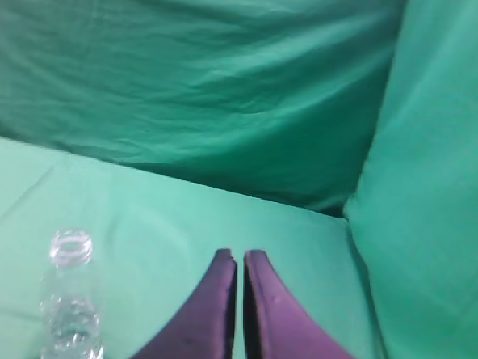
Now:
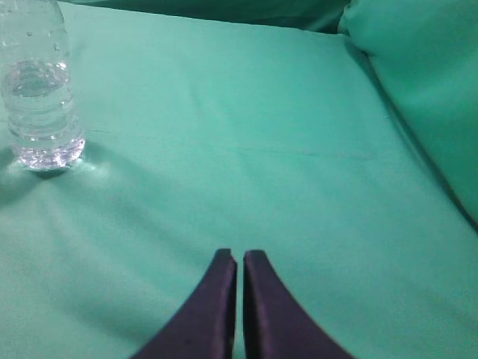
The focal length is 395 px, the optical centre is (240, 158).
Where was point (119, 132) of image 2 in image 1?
[131, 343]
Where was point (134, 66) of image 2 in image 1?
[155, 253]
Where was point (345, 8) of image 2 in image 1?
[350, 197]
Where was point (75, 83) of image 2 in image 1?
[102, 273]
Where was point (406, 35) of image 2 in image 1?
[392, 277]
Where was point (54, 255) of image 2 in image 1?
out of view
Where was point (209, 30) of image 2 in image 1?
[226, 206]
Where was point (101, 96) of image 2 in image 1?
[122, 292]
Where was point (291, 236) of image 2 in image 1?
out of view
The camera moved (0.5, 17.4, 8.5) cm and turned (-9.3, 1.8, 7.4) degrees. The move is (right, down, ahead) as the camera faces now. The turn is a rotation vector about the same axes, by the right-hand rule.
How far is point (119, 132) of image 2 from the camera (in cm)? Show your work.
In image 1: (131, 343)
Lens distortion: small
With the camera's turn undone = (131, 343) rotated by (9.3, -1.8, -7.4) degrees = (144, 283)
Disparity in y = 283 − 132 = 151 px
Pixels from centre = 283 − 158 = 125 px
Depth = (focal length × move down − pixels from centre × move ahead) ÷ disparity = (395 × 17.4 − 125 × 8.5) ÷ 151 = (6873 − 1062.5) ÷ 151 = 5810.5 ÷ 151 = 38.5 cm
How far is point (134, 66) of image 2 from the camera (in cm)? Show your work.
In image 1: (155, 253)
Lens distortion: small
With the camera's turn undone = (155, 253) rotated by (9.3, -1.8, -7.4) degrees = (153, 198)
Disparity in y = 198 − 66 = 132 px
Pixels from centre = 198 − 158 = 40 px
Depth = (focal length × move down − pixels from centre × move ahead) ÷ disparity = (395 × 17.4 − 40 × 8.5) ÷ 132 = (6873 − 340) ÷ 132 = 6533 ÷ 132 = 49.5 cm
